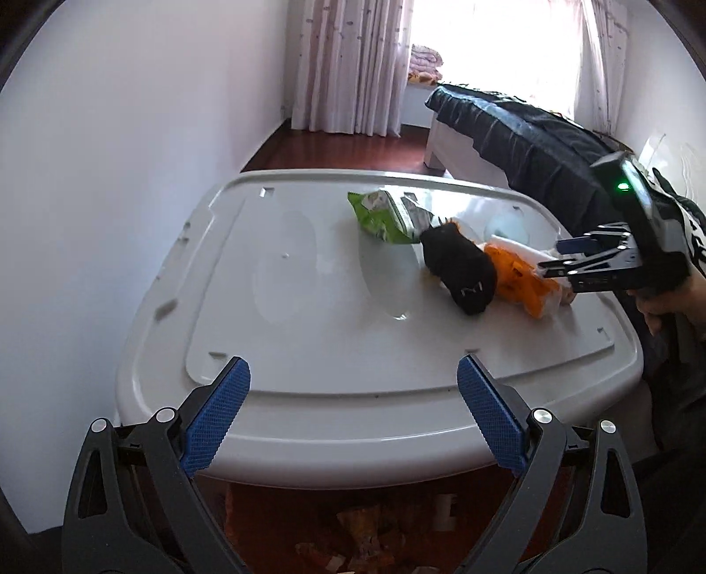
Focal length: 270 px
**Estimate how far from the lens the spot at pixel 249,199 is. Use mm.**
374 mm

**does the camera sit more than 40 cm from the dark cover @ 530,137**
Yes

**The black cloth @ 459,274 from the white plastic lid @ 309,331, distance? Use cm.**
14.6 cm

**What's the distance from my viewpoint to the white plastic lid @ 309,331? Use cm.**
23.2 cm

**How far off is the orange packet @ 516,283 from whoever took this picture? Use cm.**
25.6 cm

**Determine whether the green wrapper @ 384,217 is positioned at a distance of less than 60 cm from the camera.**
Yes

